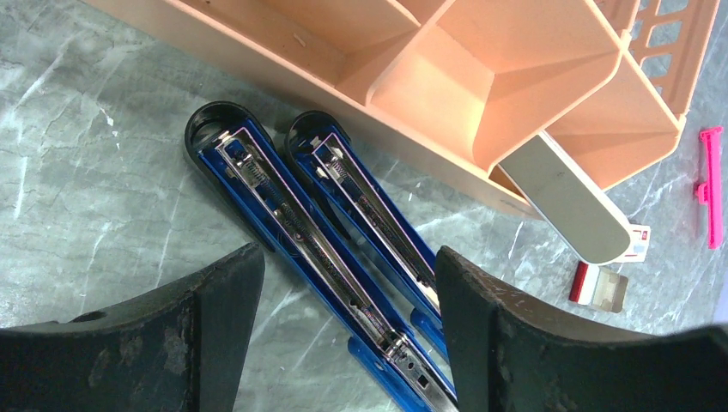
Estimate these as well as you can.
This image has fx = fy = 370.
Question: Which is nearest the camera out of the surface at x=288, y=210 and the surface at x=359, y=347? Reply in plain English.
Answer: The closer one is the surface at x=288, y=210.

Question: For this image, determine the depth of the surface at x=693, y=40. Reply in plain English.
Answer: Maybe 0.202 meters.

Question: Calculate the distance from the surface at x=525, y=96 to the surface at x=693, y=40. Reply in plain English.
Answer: Close to 0.111 meters.

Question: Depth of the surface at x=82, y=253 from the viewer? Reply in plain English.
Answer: 0.134 meters.

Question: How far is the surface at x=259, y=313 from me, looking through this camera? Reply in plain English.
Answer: 0.174 meters.

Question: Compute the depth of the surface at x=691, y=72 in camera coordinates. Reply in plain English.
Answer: I'd say 0.198 meters.

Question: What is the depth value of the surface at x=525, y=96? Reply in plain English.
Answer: Roughly 0.180 meters from the viewpoint.

